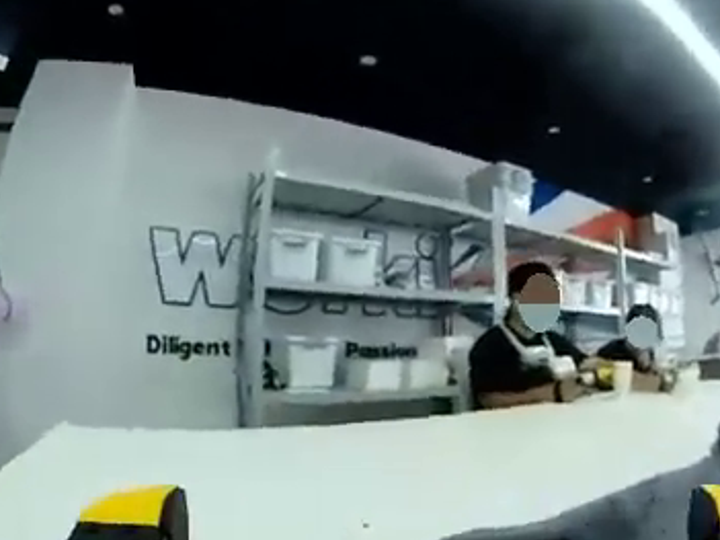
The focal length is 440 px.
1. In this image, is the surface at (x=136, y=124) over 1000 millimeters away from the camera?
Yes
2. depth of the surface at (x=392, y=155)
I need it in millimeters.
Somewhere near 3270 millimeters.
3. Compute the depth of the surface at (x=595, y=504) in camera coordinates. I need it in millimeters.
Roughly 296 millimeters.
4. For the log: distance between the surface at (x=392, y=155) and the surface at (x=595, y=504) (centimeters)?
Straight line: 316.7 centimeters.
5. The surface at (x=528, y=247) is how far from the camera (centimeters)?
It's 349.7 centimeters away.
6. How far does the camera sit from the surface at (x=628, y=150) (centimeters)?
Somewhere near 327.5 centimeters.
